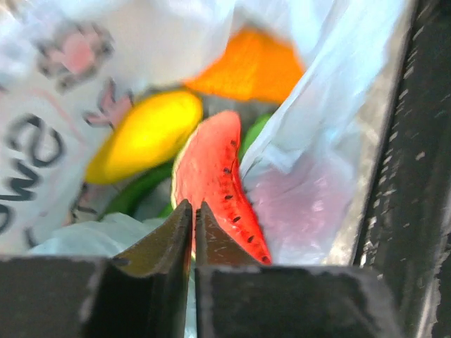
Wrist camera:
[request] Should the camera pan right to bring the mango to the centre of the shot?
[reply] no
[request] Hand placement for shoving the mango toward the gripper: right or left side of it, from the camera's view?
[reply] left
